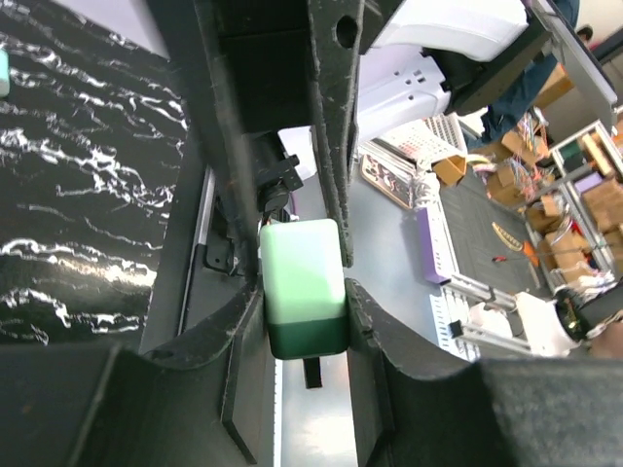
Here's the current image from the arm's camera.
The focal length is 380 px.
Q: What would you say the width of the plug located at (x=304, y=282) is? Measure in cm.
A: 2.6 centimeters or so.
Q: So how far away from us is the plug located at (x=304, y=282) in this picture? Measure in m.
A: The plug located at (x=304, y=282) sits about 0.121 meters away.
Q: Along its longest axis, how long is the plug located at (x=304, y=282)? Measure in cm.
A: 4.5 centimeters.
